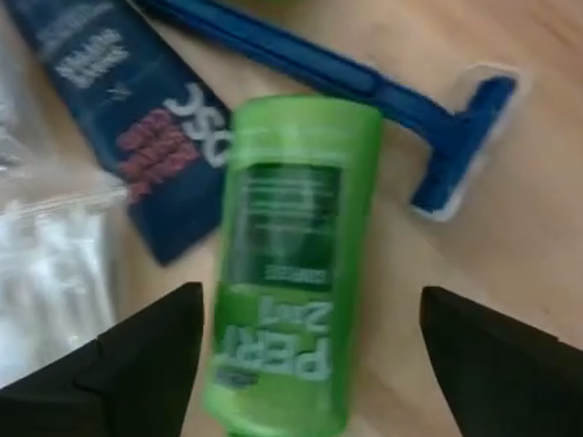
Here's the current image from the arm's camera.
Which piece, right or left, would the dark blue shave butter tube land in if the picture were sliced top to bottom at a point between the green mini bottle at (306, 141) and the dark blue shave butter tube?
left
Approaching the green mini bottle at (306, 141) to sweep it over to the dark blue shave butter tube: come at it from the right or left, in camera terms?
right
